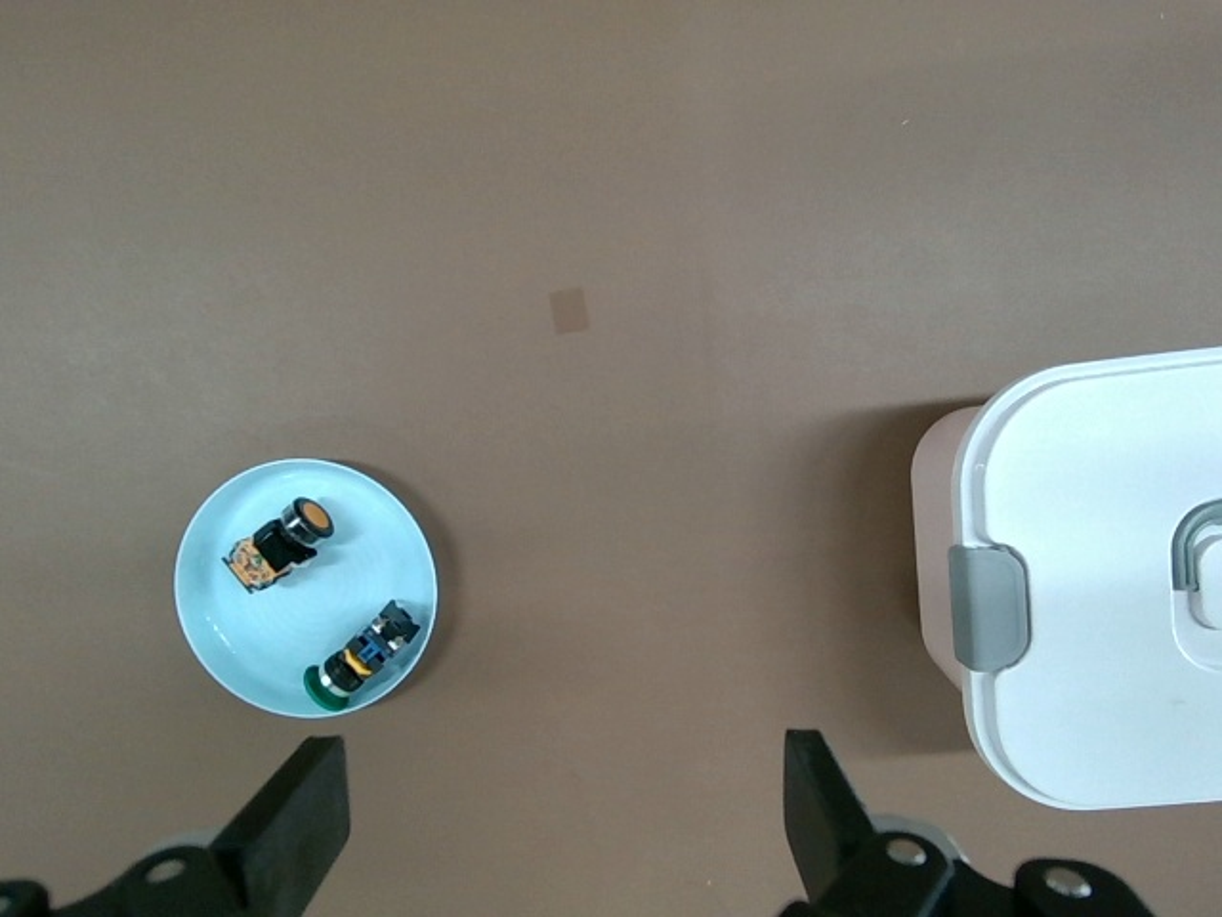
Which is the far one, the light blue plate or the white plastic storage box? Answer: light blue plate
